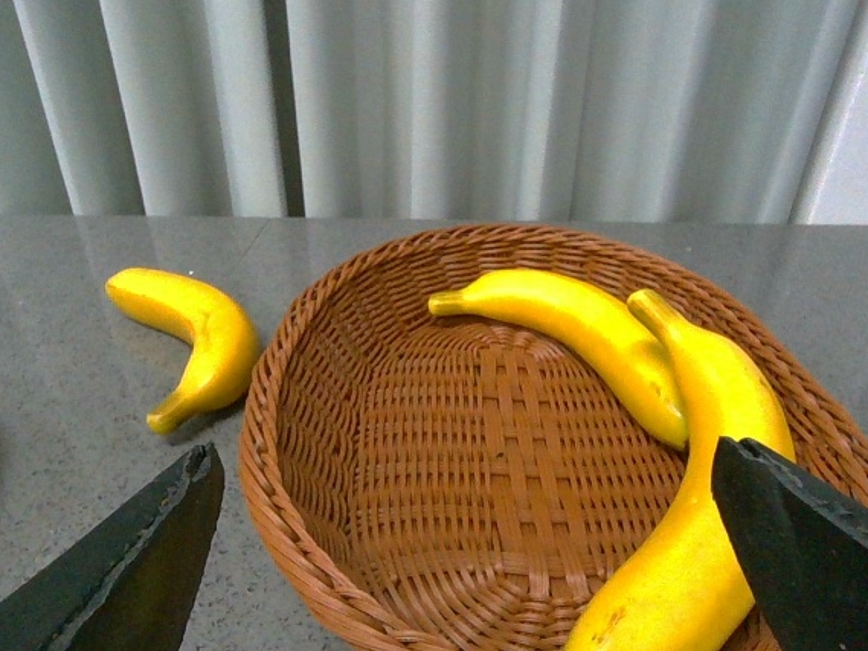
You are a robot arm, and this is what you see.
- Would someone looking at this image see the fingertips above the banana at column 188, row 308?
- no
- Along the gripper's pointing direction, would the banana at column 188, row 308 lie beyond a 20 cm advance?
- yes
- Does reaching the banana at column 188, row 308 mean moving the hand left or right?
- left
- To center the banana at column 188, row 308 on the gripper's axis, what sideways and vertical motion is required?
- 14.6 cm left / 12.0 cm down
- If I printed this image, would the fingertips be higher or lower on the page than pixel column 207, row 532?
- higher
